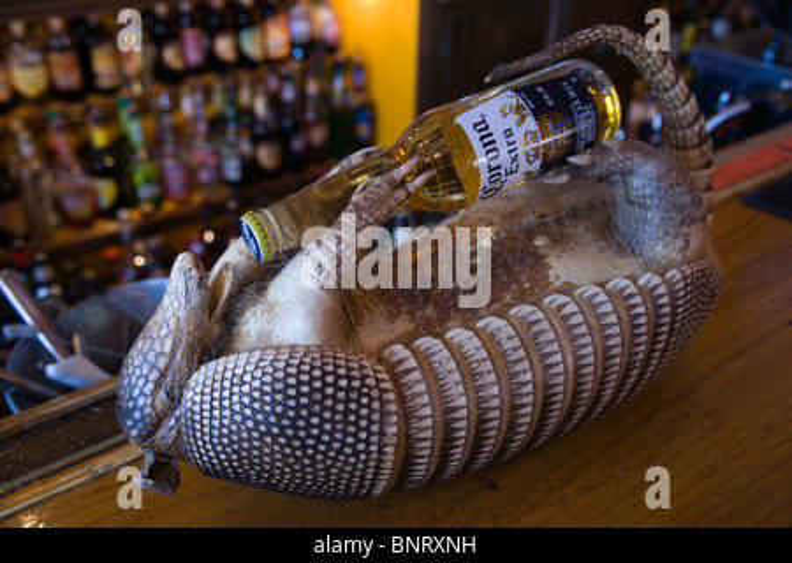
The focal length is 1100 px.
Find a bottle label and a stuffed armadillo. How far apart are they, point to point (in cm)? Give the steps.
Bottle label: at (528, 131), depth: about 64.2 cm
Stuffed armadillo: at (428, 349), depth: about 64.2 cm
Offset across the image: about 14.1 cm
Depth offset = 64.2 - 64.2 = 0.0 cm
Total distance = sqrt(offset across the image^2 + depth offset^2) = sqrt(14.1^2 + 0.0^2) = 14.1 cm
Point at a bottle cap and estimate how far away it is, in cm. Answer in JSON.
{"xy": [256, 236], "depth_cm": 61.7}
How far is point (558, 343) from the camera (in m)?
0.666
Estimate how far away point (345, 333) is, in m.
0.643
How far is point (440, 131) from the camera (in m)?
0.673
